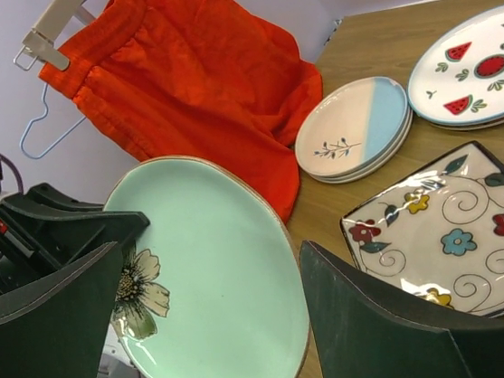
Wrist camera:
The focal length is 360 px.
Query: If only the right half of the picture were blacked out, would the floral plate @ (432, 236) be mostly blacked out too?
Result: yes
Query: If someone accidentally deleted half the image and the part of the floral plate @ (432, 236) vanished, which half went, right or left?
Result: right
